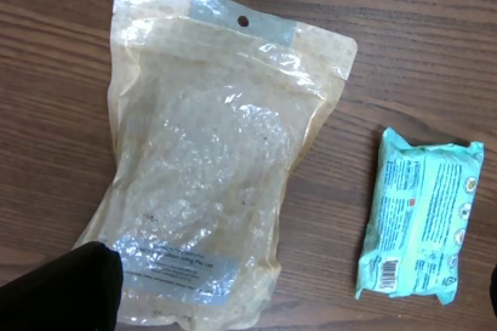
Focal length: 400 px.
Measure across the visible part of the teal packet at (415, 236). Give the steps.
True span ≈ 11.5 cm
Edges: (405, 295), (432, 146)
Span in the image = √((432 − 405)² + (295 − 146)²) = 151 px
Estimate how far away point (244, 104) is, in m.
0.250
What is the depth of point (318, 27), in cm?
25.9
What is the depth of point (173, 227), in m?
0.247
